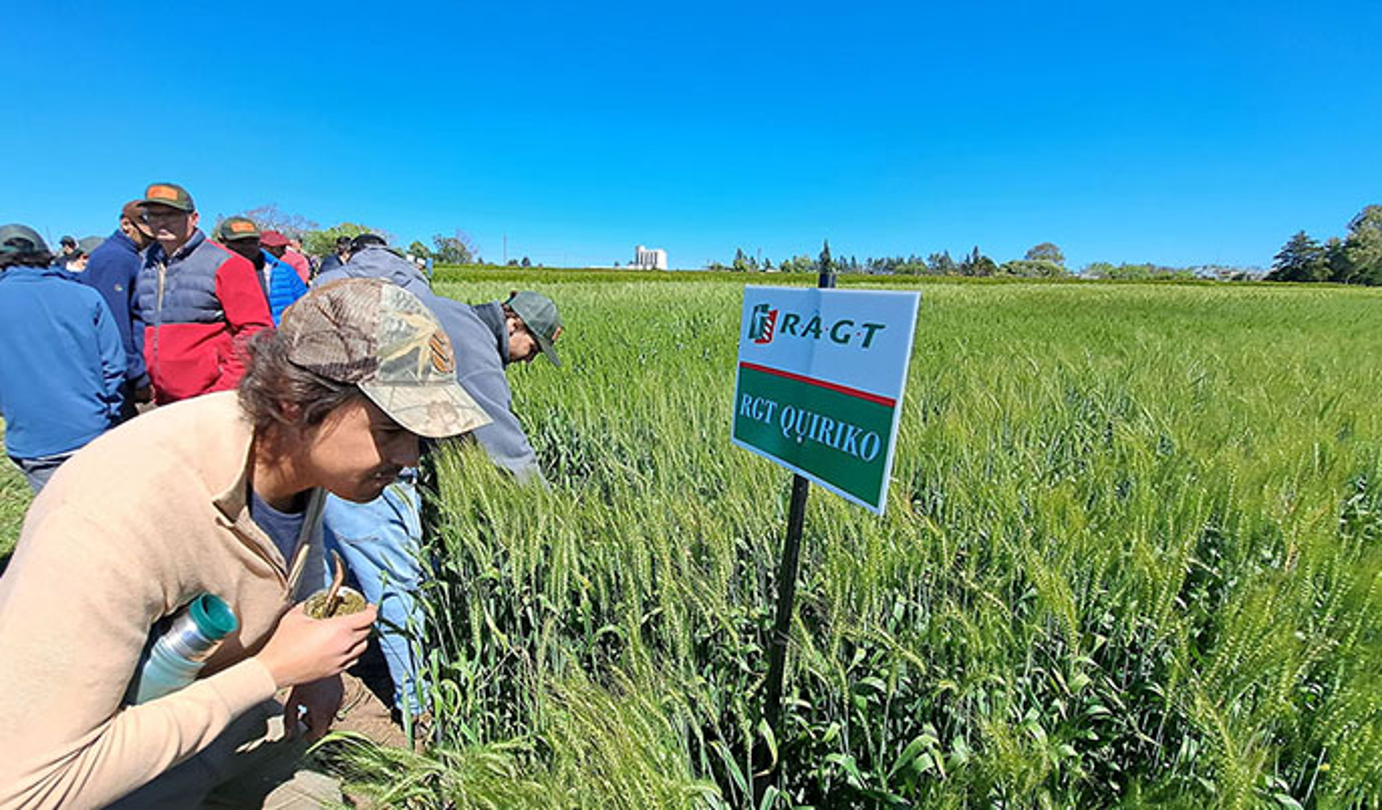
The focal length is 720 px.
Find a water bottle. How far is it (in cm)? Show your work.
Position in the image: (182, 649)
Opposite edges: (129, 702), (224, 601)
Size in the image = √((224 - 129)² + (702 - 601)²) = 139 px
True size ≈ 17.7 cm
Depth = focal length × true size / size in the image = 720 × 17.7 / 139 = 91.7 cm
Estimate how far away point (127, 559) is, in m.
0.874
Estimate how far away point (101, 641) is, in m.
0.843
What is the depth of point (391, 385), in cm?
98.5
